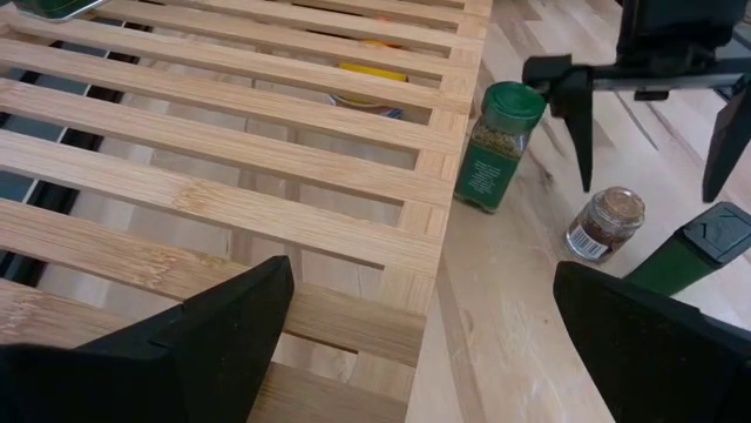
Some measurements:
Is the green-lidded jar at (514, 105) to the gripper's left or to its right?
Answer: right
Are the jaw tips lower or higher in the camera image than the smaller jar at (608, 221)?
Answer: Lower
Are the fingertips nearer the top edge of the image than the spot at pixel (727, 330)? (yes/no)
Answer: Yes
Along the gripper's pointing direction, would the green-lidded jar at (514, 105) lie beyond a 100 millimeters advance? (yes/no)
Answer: Yes
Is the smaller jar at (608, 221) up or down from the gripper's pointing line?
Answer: down
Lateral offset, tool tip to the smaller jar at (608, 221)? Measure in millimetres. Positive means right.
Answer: 163
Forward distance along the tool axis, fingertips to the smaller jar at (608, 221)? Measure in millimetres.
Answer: 170
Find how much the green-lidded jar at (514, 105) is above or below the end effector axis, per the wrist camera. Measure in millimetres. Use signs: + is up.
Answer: 37
